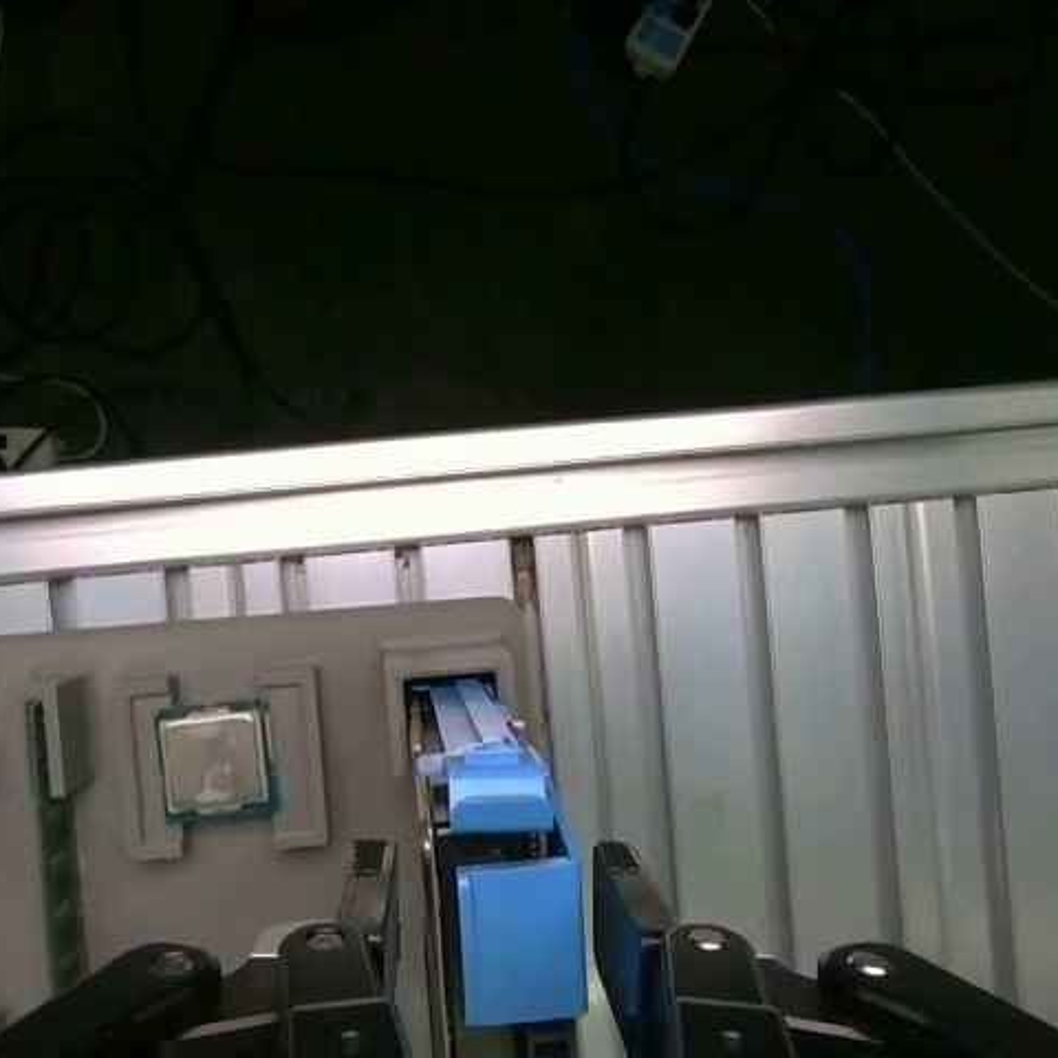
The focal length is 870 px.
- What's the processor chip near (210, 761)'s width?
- 1.4 inches
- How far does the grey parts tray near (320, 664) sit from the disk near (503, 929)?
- 6.2 inches
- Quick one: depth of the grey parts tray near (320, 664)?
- 11.4 inches
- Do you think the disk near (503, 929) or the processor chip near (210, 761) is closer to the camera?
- the disk
